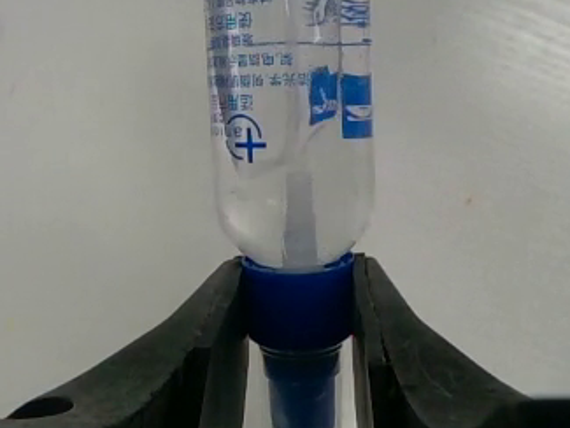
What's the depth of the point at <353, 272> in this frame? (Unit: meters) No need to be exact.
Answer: roughly 0.13 meters
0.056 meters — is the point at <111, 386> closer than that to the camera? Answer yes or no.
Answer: no
